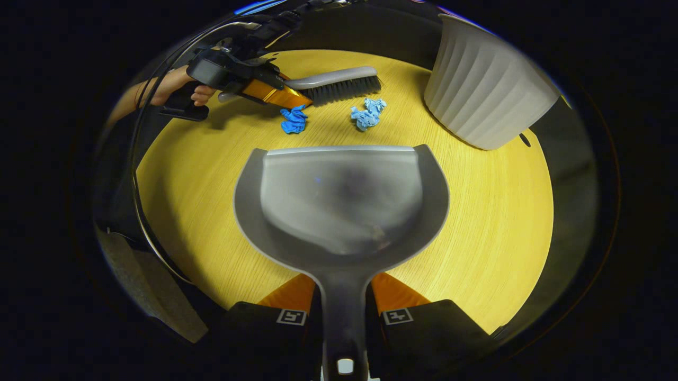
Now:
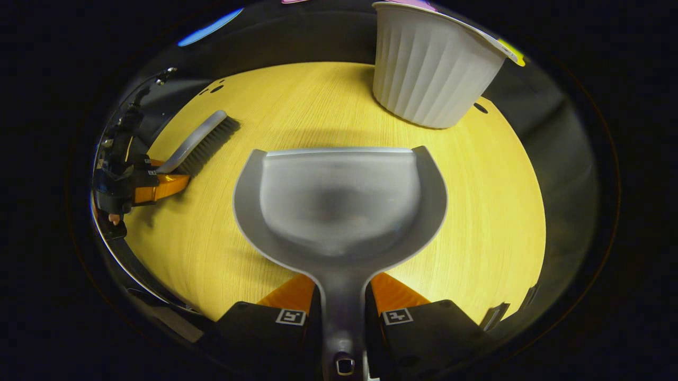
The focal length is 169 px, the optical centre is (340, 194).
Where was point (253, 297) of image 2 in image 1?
[224, 288]
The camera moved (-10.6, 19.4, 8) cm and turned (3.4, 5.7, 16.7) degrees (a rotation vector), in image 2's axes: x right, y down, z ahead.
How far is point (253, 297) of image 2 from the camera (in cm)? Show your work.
In image 1: (224, 288)
Lens distortion: too large to triangulate
Depth ≈ 14.6 cm
